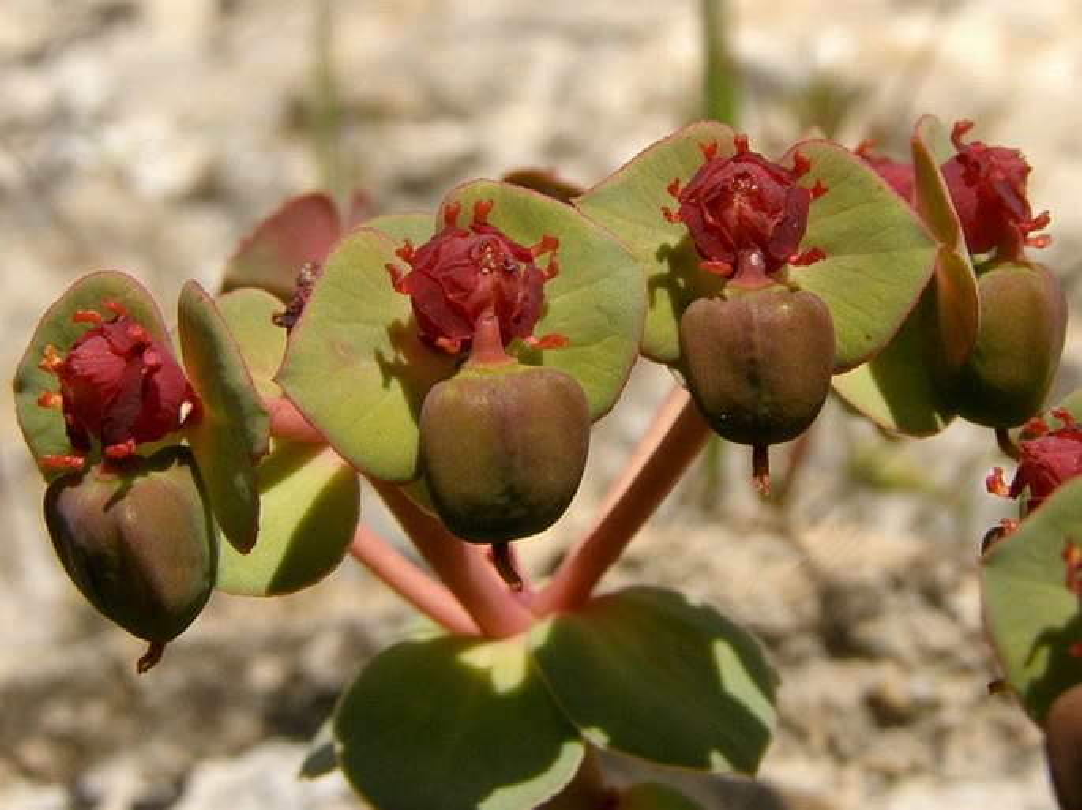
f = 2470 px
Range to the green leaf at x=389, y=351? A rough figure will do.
Somewhere near 0.07 m.

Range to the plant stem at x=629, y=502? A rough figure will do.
Somewhere near 0.08 m.

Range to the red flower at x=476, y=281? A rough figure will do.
Somewhere near 0.07 m.

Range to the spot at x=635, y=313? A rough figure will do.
Somewhere near 0.07 m.

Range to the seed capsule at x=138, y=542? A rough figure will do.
Somewhere near 0.07 m.

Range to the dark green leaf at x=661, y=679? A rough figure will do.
Somewhere near 0.08 m.

